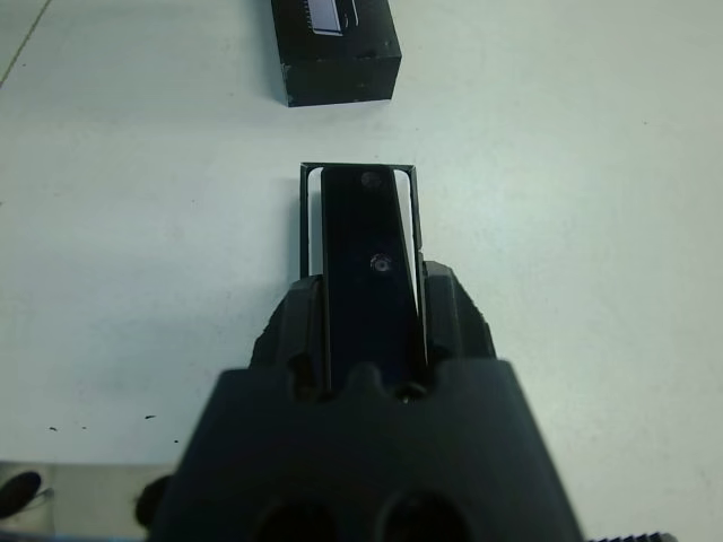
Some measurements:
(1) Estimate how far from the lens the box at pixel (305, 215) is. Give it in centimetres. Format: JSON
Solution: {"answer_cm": 14}
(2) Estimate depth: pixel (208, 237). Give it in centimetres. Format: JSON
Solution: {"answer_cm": 15}
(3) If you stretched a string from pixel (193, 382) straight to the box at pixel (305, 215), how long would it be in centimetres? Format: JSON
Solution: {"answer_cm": 8}
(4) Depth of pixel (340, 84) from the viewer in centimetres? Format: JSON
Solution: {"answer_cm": 16}
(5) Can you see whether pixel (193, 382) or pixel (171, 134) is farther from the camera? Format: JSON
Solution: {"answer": "pixel (171, 134)"}
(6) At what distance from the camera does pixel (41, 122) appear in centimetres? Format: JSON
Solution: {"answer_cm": 15}
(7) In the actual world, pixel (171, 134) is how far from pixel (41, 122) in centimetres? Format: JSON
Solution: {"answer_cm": 6}
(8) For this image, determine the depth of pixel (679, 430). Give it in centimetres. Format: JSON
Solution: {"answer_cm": 15}
